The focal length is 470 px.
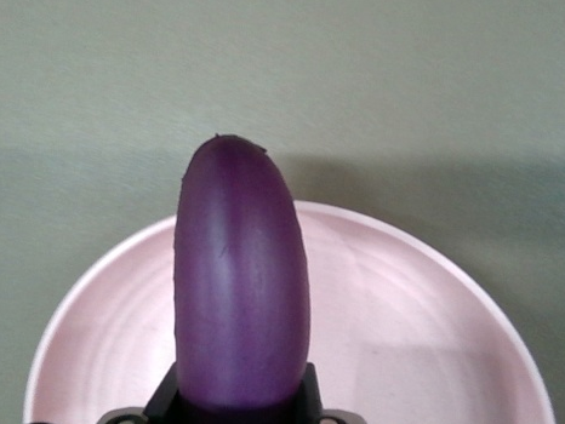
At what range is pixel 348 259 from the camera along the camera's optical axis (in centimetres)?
17.4

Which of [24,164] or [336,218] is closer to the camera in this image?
[336,218]

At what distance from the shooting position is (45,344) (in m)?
0.174

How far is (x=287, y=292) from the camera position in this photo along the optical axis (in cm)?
11.4

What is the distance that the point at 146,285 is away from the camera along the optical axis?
18.5 centimetres

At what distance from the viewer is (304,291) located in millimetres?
121

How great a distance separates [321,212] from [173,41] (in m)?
0.093

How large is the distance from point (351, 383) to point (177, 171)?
0.109m

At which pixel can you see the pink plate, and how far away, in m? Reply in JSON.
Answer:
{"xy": [414, 333], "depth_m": 0.178}

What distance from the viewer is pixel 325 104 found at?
0.182 m

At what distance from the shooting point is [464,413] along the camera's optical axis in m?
0.176

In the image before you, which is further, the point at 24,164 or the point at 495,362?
the point at 24,164

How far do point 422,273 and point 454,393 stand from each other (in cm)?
5.1

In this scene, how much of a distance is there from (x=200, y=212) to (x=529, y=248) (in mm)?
130

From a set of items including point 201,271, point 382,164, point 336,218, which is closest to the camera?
point 201,271

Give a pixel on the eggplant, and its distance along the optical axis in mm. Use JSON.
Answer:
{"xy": [240, 287], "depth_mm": 109}

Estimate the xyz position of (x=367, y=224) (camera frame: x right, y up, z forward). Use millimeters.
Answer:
(28, -4, 157)

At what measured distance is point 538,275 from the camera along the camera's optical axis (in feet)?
0.582

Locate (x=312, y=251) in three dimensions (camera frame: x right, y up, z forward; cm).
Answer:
(1.1, -1.5, 17.8)
